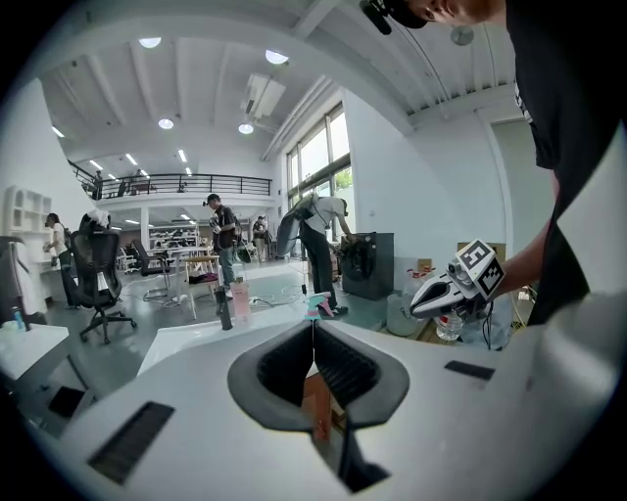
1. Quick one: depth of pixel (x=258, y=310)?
168.3 centimeters
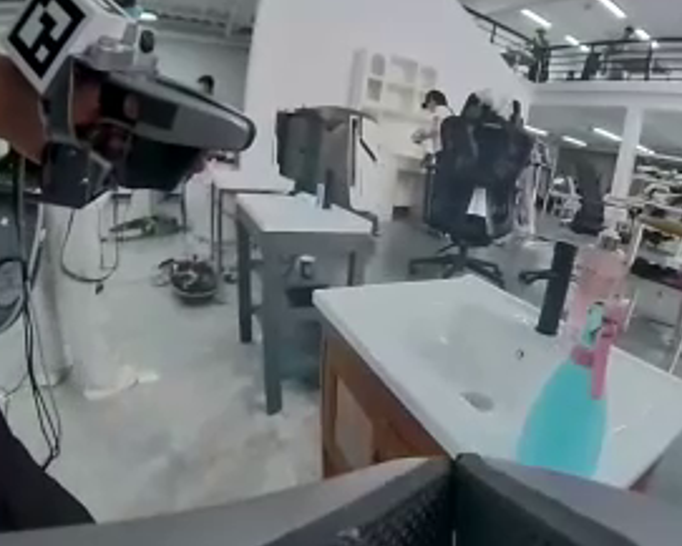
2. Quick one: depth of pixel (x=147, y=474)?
128.1 centimeters
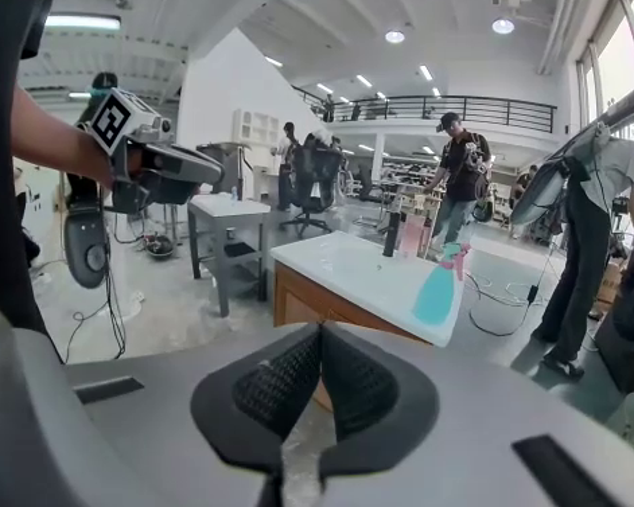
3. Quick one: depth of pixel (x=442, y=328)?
42.6 centimeters
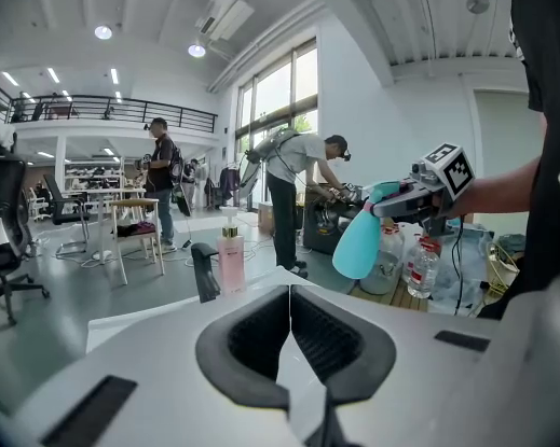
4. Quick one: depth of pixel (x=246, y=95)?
474.3 centimeters
